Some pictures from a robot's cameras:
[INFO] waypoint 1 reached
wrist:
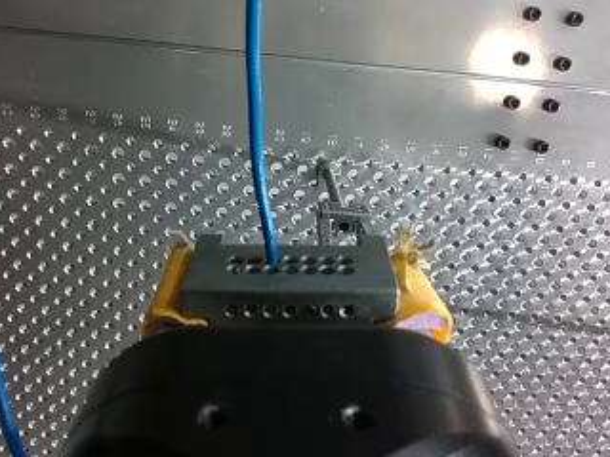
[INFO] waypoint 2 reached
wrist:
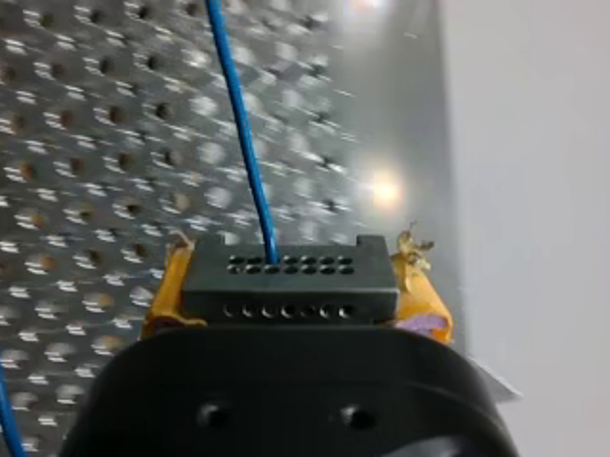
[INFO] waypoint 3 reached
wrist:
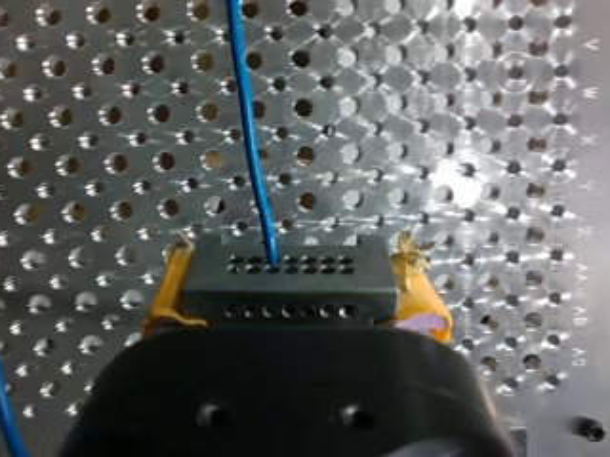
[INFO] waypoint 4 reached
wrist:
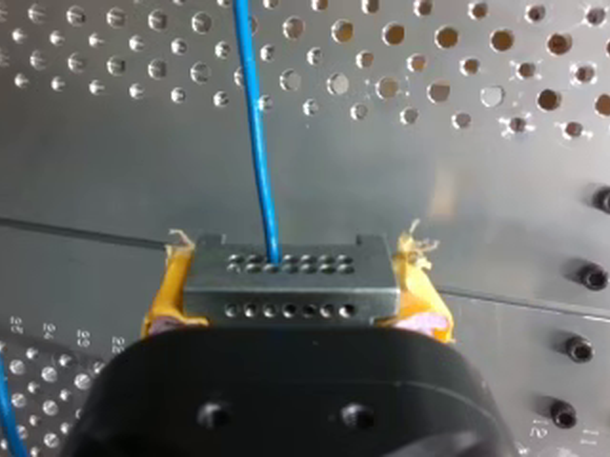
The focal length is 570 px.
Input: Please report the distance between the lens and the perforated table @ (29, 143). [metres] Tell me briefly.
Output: 0.282 metres or so.
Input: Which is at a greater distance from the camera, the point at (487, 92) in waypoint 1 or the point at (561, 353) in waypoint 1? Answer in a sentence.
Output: I'd go with the point at (561, 353) in waypoint 1.
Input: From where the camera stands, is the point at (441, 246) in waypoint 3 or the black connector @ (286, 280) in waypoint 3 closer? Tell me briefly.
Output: The black connector @ (286, 280) in waypoint 3, it seems.
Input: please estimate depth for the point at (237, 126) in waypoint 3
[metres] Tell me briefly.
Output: Roughly 0.251 metres from the viewpoint.
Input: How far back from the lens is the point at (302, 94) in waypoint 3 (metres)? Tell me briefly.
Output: Maybe 0.254 metres.
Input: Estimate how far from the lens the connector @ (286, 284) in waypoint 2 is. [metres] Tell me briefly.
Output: 0.110 metres or so.
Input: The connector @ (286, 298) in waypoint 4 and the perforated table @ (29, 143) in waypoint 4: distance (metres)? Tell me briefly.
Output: Around 0.224 metres, point to point.
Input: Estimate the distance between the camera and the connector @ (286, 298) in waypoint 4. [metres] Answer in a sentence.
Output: It's roughly 0.110 metres from the lens.
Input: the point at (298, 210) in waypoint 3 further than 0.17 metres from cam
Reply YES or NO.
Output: YES.
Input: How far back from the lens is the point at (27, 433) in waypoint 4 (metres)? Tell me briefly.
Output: Close to 0.313 metres.
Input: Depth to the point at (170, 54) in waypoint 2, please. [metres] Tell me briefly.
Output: Depth: 0.256 metres.
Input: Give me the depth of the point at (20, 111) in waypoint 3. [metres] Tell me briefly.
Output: Around 0.242 metres.
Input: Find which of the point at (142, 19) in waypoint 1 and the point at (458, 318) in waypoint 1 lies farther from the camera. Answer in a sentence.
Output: The point at (458, 318) in waypoint 1 is the farther one.
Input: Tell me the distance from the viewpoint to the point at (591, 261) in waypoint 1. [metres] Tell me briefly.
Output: 0.495 metres, roughly.
